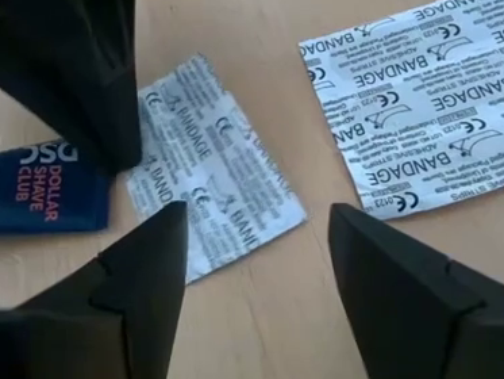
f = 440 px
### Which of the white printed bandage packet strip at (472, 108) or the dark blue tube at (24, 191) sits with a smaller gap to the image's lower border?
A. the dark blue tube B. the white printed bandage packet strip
A

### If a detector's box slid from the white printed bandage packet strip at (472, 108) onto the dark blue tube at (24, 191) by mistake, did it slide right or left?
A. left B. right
A

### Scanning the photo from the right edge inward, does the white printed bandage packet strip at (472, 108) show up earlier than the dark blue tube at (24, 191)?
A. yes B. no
A

